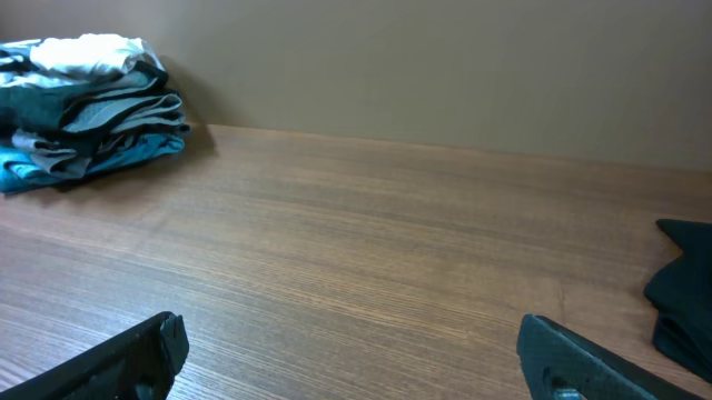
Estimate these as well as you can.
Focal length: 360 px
What is the distance between the camera and the surface at (x=505, y=285)? I need it in millimeters. 336 mm
Camera-to-surface at (x=127, y=211) range? I need it in millimeters. 462 mm
Let me know the depth of the surface at (x=306, y=110). I need it in millimeters. 644 mm
